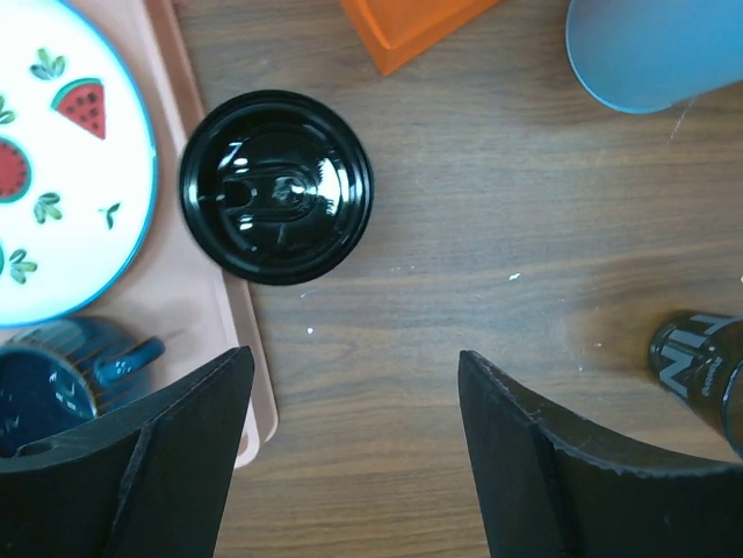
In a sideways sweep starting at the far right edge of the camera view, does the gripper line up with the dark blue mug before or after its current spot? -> After
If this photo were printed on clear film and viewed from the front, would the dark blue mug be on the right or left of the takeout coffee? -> Left
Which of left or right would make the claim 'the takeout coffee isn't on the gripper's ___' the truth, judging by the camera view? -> Right
